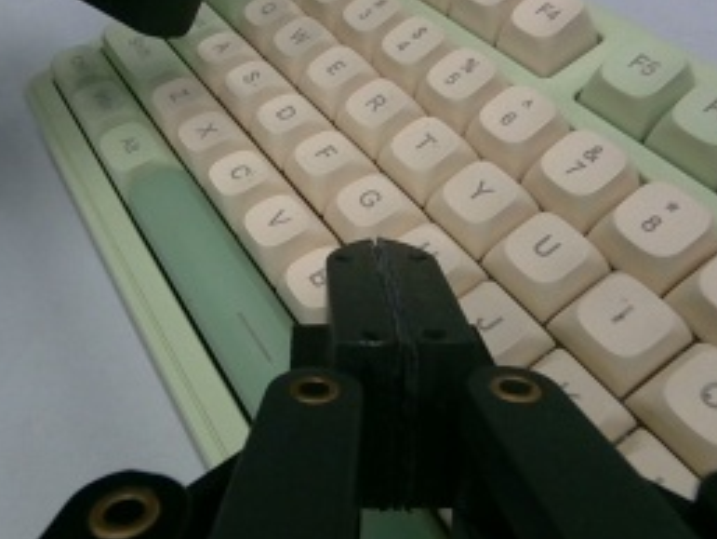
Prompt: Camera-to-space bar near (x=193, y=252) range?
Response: Approx. 0.136m

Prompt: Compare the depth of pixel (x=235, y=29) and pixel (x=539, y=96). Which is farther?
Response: Pixel (x=235, y=29)

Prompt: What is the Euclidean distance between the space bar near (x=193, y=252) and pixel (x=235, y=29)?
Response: Approx. 0.087m

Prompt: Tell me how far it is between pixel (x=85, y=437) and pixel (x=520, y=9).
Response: Approx. 0.150m

